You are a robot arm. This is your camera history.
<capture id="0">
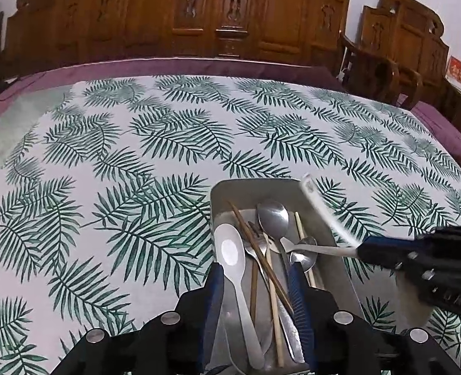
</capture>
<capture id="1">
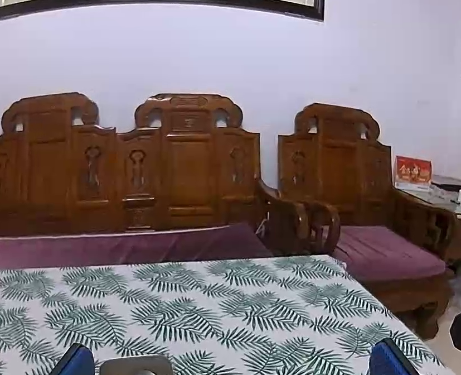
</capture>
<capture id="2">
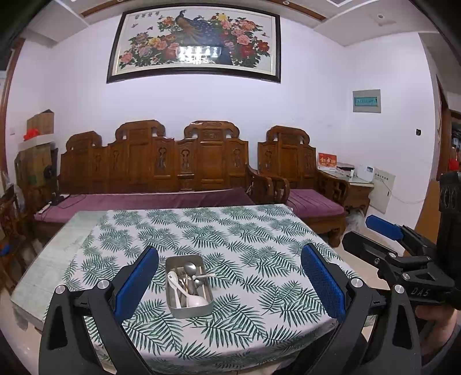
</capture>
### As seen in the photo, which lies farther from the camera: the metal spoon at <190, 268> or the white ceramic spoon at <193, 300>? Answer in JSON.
{"answer": "metal spoon"}

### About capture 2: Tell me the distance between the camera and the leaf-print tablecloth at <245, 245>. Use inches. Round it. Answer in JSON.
{"answer_in": 28}

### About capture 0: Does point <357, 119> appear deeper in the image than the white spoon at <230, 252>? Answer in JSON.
{"answer": true}

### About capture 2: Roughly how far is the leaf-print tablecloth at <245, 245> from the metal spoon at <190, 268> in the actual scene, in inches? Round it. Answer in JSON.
{"answer_in": 10}

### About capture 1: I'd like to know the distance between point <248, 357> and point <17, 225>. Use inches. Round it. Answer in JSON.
{"answer_in": 55}

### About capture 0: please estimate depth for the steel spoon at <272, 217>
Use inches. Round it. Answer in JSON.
{"answer_in": 12}

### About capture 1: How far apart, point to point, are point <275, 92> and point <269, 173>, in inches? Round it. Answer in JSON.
{"answer_in": 17}

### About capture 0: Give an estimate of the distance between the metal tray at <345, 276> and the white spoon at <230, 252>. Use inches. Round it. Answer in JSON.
{"answer_in": 5}

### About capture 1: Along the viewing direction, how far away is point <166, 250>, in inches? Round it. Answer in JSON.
{"answer_in": 54}

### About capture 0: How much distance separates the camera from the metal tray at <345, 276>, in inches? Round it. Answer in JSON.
{"answer_in": 9}

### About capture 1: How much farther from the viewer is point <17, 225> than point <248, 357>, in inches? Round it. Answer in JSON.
{"answer_in": 34}

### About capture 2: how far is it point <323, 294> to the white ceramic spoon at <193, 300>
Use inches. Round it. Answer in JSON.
{"answer_in": 17}

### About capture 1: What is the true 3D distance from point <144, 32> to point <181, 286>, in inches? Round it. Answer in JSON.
{"answer_in": 51}

